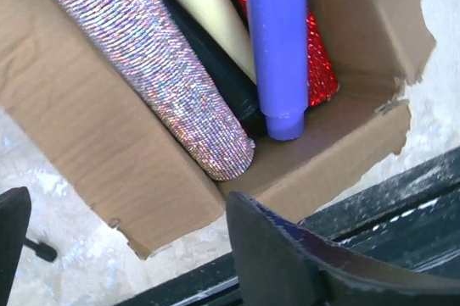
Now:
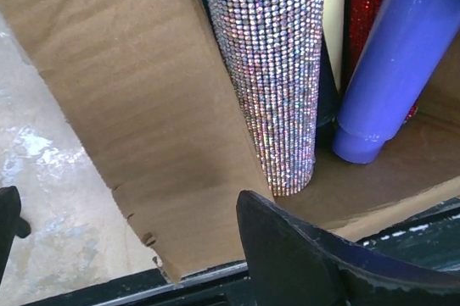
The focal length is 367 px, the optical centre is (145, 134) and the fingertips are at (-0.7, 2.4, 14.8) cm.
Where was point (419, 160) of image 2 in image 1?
[333, 126]
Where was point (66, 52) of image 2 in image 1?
[19, 94]
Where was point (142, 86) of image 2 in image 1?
[73, 106]
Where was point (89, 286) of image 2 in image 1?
[118, 302]
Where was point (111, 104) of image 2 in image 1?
[55, 122]
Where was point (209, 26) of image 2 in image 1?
[103, 56]
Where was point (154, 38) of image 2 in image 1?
[71, 73]
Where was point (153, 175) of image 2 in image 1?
[100, 170]
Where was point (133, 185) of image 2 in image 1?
[88, 179]
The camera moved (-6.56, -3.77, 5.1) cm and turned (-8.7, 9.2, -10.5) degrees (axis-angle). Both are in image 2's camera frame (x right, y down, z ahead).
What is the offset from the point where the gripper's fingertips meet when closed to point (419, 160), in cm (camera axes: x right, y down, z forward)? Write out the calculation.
Match in image 1: (333, 126)
Lens distortion: small
Corrected for the turn = (333, 126) rotated by (8.7, -9.2, 10.5) degrees = (268, 100)
Shift in x = 268 - 419 = -151 px
Pixels from centre = 268 - 145 = 123 px
Depth = (focal length · move right - pixels from centre · move ahead) / shift = (367 · (-6.56) - 123 · 5.1) / (-151) = (-2407.52 - 627.3) / (-151) = -3034.82 / (-151) = 20.1 cm
Right of the camera ≈ 15.2 cm
Down from the camera ≈ 1.4 cm
From the fingertips = (right, down, depth) - fingertips = (15.2, 1.4, 20.1) - (-0.7, 2.4, 14.8) = (15.9, -1.0, 5.3) cm
Between the fingers? no
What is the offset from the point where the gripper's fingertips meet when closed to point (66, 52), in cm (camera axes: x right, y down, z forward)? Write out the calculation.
Match in image 1: (19, 94)
Lens distortion: small
Corrected for the turn = (19, 94) rotated by (8.7, -9.2, 10.5) degrees = (-41, 0)
Shift in x = -41 - 66 = -107 px
Pixels from centre = -41 - 145 = -186 px
Depth = (focal length · move right - pixels from centre · move ahead) / shift = (367 · (-6.56) - (-186) · 5.1) / (-107) = (-2407.52 - (-948.6)) / (-107) = -1458.92 / (-107) = 13.6 cm
Right of the camera = (x - centre x) · depth / focal length = (66 - 145) · 13.6 / 367 = -2.9 cm
Down from the camera = (y - centre y) · depth / focal length = (52 - 134) · 13.6 / 367 = -3.0 cm
From the fingertips = (right, down, depth) - fingertips = (-2.9, -3.0, 13.6) - (-0.7, 2.4, 14.8) = (-2.2, -5.4, -1.2) cm
Between the fingers? no
